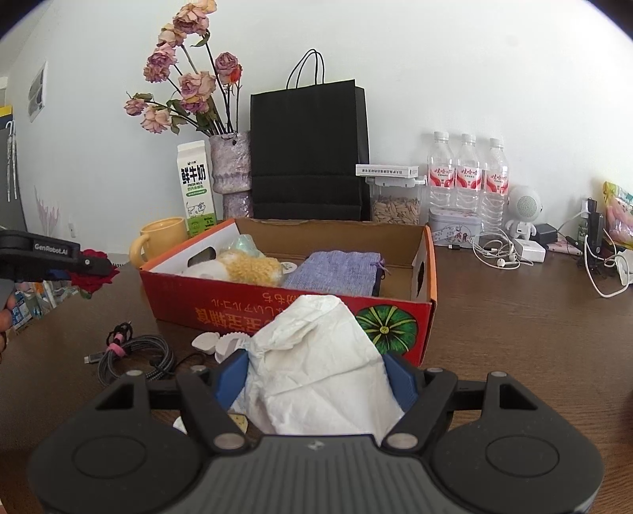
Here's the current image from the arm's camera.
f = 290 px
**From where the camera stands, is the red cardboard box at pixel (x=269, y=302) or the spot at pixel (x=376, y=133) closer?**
The red cardboard box at pixel (x=269, y=302).

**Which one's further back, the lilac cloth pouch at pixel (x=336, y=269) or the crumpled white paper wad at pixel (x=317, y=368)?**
The lilac cloth pouch.

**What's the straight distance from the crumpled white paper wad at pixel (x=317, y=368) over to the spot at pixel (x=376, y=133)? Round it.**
63cm.

